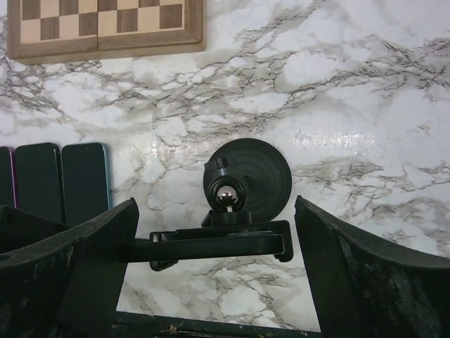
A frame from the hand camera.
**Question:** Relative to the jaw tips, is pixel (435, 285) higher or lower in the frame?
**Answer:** In the frame, pixel (435, 285) appears lower than the jaw tips.

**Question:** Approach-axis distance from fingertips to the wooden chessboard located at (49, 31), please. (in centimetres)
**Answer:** 31.3 centimetres.

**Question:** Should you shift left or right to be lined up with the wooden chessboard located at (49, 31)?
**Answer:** Left, judging by the image.

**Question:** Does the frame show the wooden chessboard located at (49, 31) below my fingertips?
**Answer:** No.

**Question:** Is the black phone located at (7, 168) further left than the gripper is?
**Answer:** Yes.

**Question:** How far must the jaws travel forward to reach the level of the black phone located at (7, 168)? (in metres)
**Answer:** Estimated 0.185 metres.

